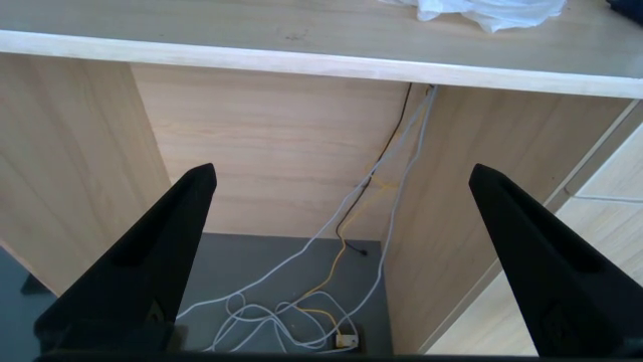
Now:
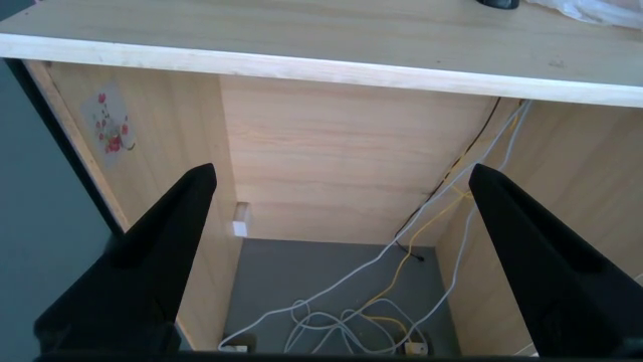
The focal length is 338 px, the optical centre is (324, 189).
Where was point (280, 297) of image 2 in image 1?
[218, 288]
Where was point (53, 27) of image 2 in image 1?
out of view
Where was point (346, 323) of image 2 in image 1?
[279, 315]
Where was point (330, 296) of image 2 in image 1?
[267, 288]
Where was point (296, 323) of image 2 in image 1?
[229, 315]
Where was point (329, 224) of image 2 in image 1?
[270, 217]
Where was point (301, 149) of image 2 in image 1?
[226, 140]
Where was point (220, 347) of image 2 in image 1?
hidden
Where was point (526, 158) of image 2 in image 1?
[435, 148]
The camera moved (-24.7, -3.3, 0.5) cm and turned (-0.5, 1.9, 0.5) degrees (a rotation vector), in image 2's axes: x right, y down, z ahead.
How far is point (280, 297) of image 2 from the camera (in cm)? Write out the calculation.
Match in image 1: (218, 288)
Lens distortion: small
Without the rotation = (218, 288) rotated by (0.5, -1.9, -0.5) degrees = (207, 287)
Disparity in x = 207 - 280 = -73 px
Pixels from centre = 207 - 324 = -117 px
Depth = (focal length * move right - pixels from centre * move ahead) / disparity = (338 * (-24.7) - (-117) * 0.5) / (-73) = (-8348.6 - (-58.5)) / (-73) = -8290.1 / (-73) = 113.6 cm
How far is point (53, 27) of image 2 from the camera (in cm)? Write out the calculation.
Match in image 1: out of view, so can't triangulate
Estimated depth ≈ 24.1 cm
